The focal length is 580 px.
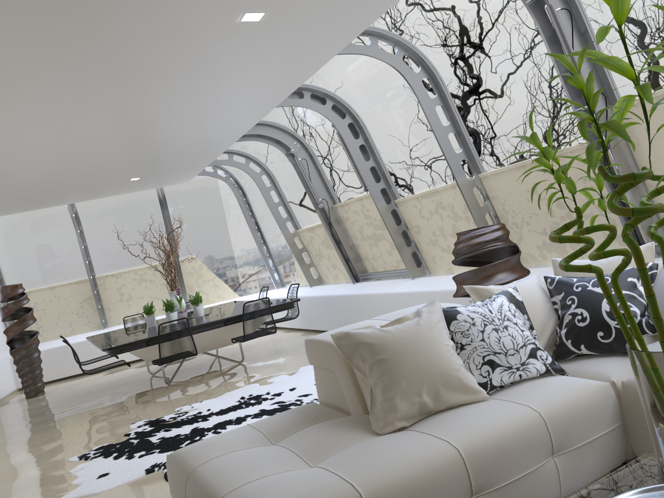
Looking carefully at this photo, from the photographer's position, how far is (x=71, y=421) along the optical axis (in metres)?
6.68

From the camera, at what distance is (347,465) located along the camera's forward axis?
2295mm

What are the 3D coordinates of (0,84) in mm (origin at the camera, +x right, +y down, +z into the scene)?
(-2258, -1119, 3915)

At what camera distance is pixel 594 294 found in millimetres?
3050

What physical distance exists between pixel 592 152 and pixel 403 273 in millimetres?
6281

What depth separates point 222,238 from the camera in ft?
37.0

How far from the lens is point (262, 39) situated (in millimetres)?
4116

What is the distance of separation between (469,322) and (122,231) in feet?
29.7

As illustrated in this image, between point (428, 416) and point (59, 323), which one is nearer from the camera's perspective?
point (428, 416)

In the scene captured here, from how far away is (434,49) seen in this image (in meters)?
5.42

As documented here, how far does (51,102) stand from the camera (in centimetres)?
448

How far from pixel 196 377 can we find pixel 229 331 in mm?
835

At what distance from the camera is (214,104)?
5.46 m

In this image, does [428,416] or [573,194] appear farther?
[428,416]

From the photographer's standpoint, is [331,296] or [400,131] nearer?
[400,131]

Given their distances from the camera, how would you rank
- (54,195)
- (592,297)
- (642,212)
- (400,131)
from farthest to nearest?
1. (54,195)
2. (400,131)
3. (592,297)
4. (642,212)

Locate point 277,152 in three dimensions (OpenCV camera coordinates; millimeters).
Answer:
(-849, -1510, 9015)

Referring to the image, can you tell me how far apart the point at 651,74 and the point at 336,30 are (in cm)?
225

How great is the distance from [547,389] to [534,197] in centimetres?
299

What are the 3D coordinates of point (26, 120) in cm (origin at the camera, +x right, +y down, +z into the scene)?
(-253, -106, 478)

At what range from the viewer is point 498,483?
7.57 feet

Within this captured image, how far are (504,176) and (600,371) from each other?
298 centimetres

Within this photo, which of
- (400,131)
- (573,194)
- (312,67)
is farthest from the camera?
(400,131)
